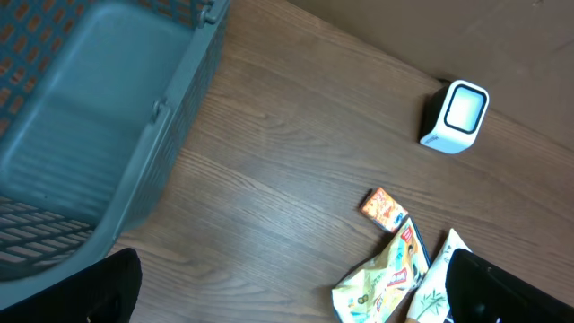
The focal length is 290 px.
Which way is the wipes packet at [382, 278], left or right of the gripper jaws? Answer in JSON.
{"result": "right"}
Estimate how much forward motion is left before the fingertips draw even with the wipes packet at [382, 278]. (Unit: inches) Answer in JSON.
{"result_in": 10.9}
